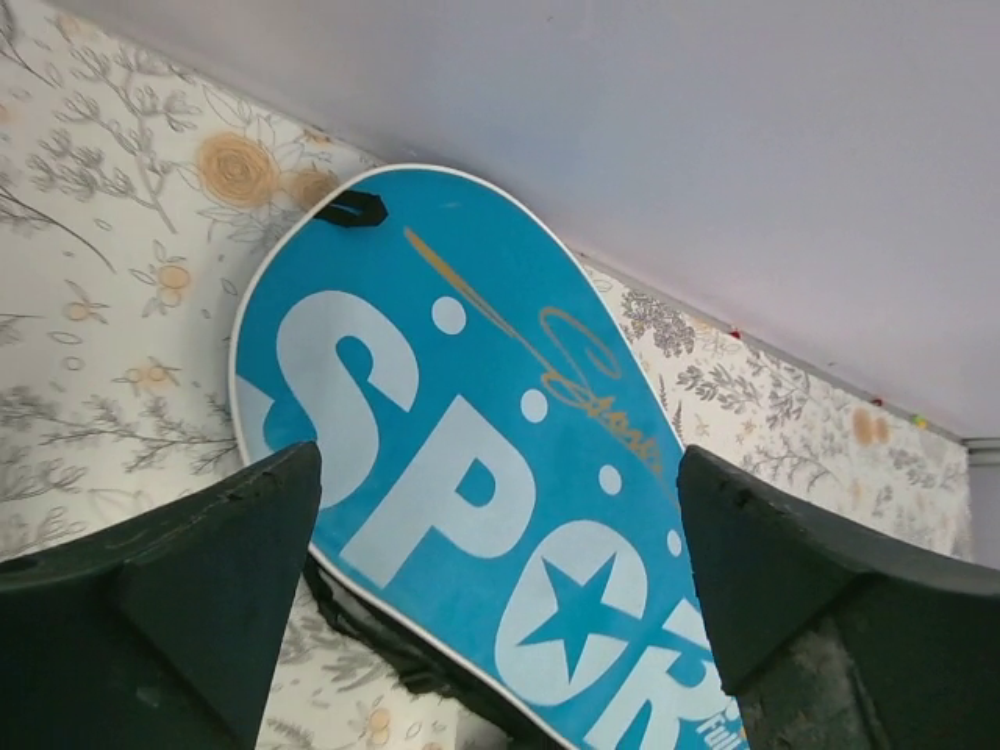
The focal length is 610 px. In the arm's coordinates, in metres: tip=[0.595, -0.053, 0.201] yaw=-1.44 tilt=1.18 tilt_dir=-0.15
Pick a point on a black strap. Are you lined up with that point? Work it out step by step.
Black strap: pixel (352, 210)
Spot straight below the gripper: (283, 486)
Error right in the picture ~ 0.011 m
Error up in the picture ~ 0.137 m
Picture right, in the arm's axes = (cos(yaw), sin(yaw)) = (cos(-1.44), sin(-1.44)) = (0.130, -0.991)
Picture up, in the arm's axes = (-sin(yaw), cos(yaw)) = (0.991, 0.130)
Move = error right * picture right + error up * picture up = 0.011 * (0.130, -0.991) + 0.137 * (0.991, 0.130) = (0.137, 0.007) m
Goal = tip + move = (0.595, -0.053) + (0.137, 0.007) = (0.732, -0.046) m
Length of the move = sqrt(0.137**2 + 0.007**2) = 0.137 m
Lined up (within 0.02 m)? 0.137 >= 0.02, so no
